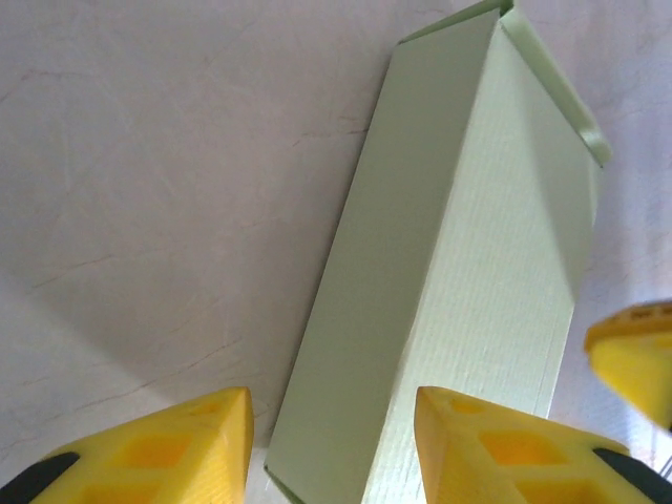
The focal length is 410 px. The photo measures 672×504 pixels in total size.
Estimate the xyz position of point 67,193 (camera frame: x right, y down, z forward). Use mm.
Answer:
(-59, -13, 92)

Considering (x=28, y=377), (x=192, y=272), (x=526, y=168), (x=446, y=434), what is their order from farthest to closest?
1. (x=526, y=168)
2. (x=192, y=272)
3. (x=28, y=377)
4. (x=446, y=434)

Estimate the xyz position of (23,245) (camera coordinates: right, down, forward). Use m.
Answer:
(-0.066, -0.002, 0.087)

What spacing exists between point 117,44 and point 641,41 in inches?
14.22

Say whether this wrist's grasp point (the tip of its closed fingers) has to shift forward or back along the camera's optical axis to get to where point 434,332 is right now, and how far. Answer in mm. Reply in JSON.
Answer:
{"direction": "forward", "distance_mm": 17}

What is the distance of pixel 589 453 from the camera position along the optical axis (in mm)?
62

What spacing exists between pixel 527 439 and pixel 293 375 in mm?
77

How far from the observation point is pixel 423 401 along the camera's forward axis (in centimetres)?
8.5

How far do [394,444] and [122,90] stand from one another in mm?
109

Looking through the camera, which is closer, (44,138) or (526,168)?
(44,138)

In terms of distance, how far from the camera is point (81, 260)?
0.310ft

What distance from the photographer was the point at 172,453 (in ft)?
0.227

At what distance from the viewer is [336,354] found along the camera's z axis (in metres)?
0.120

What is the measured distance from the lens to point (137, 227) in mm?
101

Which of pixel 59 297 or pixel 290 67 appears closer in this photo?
pixel 59 297

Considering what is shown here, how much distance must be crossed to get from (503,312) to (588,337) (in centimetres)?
11.1

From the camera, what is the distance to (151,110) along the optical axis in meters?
0.101

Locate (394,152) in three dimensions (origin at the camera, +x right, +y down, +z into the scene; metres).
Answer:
(0.020, -0.031, 0.127)

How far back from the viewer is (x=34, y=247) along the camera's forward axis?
0.089 m

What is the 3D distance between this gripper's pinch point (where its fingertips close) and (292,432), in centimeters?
3.8

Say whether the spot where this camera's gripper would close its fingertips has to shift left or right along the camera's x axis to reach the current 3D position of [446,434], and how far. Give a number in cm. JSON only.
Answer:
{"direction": "right", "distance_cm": 1.9}

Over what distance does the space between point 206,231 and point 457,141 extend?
0.239 feet

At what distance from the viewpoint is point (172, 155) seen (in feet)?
0.343

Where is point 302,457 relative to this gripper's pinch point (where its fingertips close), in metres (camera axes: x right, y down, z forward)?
(-0.009, 0.023, 0.025)

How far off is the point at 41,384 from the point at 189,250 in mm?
45

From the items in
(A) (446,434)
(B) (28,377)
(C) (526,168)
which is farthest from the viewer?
(C) (526,168)

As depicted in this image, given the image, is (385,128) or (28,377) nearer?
(28,377)
